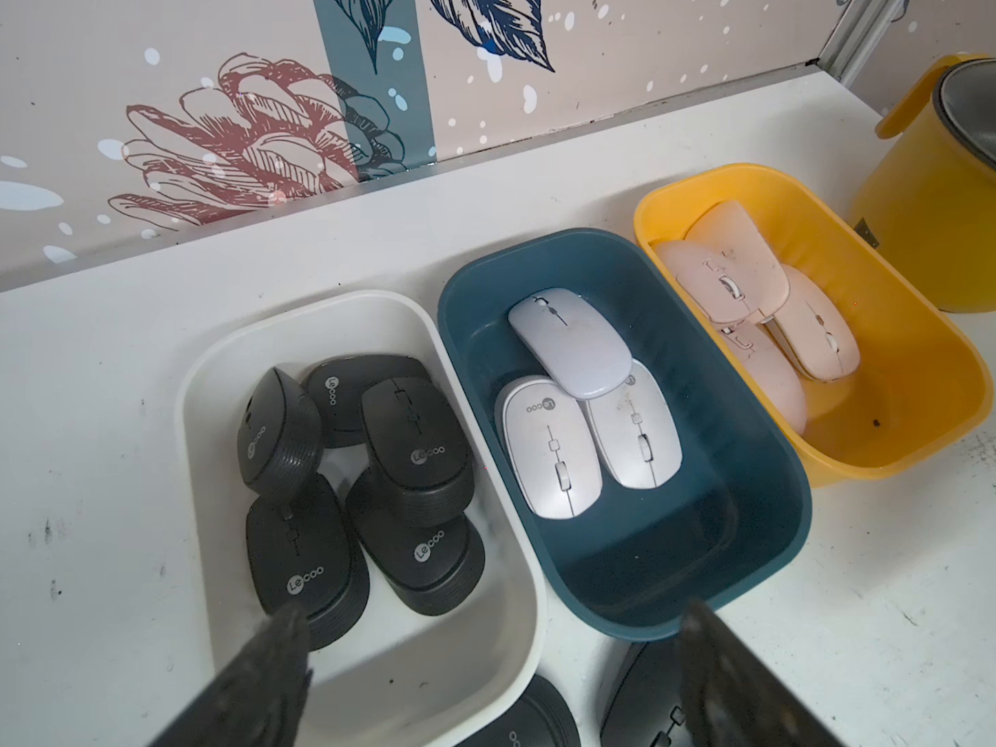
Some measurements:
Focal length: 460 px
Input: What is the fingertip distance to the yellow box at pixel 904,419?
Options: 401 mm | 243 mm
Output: 401 mm
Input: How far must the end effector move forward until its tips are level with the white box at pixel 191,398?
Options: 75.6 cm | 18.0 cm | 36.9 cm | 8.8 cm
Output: 18.0 cm
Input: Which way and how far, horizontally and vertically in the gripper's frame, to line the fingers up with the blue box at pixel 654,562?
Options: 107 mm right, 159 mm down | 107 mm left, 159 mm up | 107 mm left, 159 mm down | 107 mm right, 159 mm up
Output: 107 mm right, 159 mm down
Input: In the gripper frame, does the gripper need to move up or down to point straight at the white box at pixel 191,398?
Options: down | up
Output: down
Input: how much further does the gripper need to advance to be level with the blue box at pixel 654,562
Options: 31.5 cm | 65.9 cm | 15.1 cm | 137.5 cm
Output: 15.1 cm
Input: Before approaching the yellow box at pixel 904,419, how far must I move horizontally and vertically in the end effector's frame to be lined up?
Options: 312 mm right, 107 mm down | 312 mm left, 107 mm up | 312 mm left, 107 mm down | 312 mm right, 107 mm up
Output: 312 mm right, 107 mm down
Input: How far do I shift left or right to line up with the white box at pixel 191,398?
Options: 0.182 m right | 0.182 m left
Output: 0.182 m left
